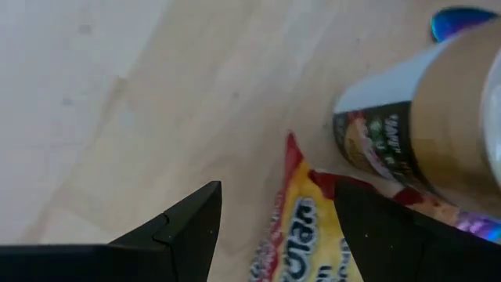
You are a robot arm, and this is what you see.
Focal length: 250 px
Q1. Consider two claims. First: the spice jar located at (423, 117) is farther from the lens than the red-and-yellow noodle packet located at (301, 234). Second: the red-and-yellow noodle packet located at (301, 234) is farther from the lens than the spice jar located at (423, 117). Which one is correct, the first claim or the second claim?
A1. the second claim

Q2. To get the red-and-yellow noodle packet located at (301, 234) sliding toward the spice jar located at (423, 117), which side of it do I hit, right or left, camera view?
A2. left

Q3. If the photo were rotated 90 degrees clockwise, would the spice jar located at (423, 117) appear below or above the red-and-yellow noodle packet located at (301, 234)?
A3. below

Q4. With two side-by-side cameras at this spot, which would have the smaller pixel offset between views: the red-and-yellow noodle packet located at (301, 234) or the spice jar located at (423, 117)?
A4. the red-and-yellow noodle packet

